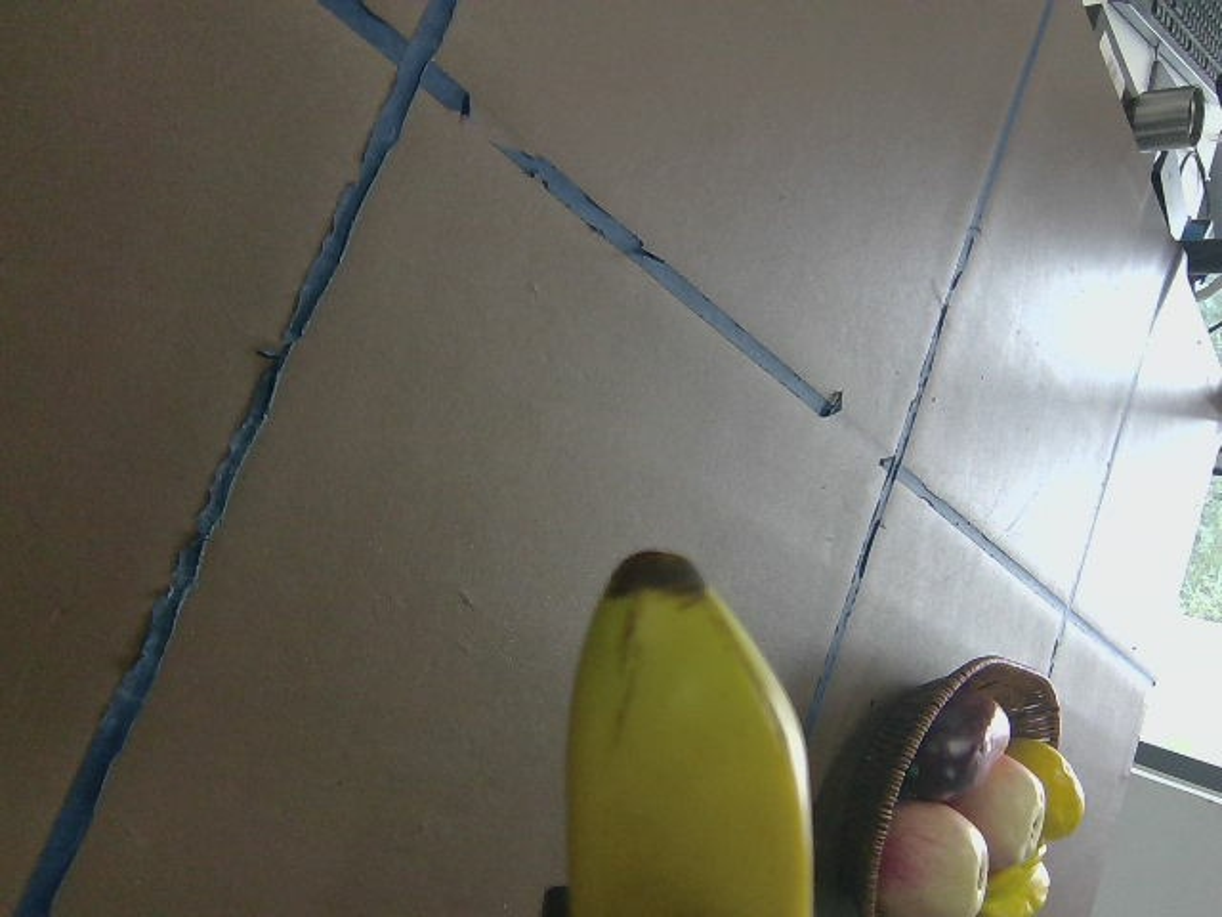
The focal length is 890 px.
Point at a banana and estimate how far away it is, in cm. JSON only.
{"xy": [690, 793], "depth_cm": 13.6}
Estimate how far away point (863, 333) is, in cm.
49.7
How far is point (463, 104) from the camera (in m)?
0.318
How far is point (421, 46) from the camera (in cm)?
30.4
